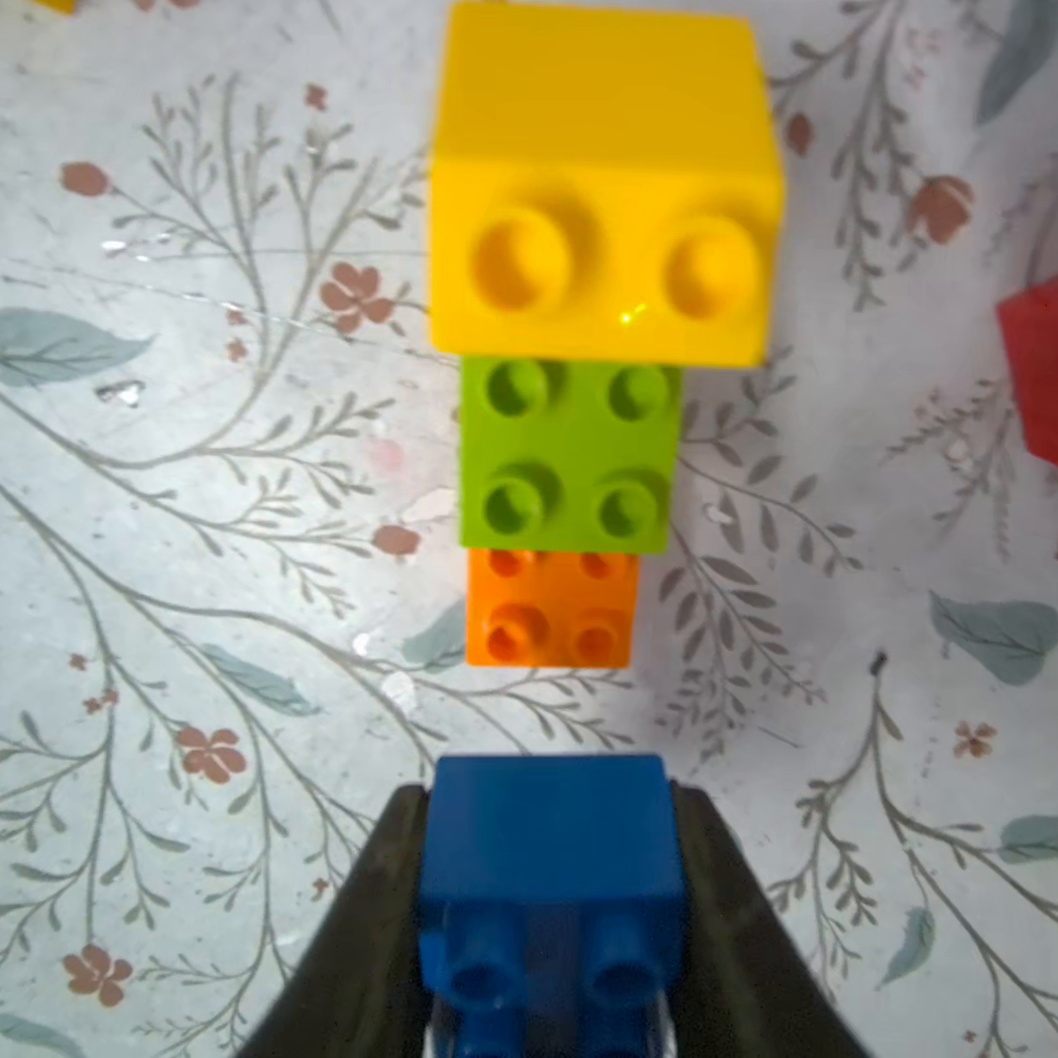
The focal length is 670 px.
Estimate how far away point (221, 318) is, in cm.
12.6
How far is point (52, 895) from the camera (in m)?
0.164
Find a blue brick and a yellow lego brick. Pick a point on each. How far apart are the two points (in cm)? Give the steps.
Blue brick: pixel (549, 906), depth ≈ 7.3 cm
Yellow lego brick: pixel (608, 179), depth ≈ 5.7 cm
Gap in the image plane ≈ 6.9 cm
Depth gap = 7.3 - 5.7 = 1.6 cm
Distance = √(gap in the image plane² + depth gap²) = √(6.9² + 1.6²) = 7.1 cm
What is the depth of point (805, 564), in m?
0.145
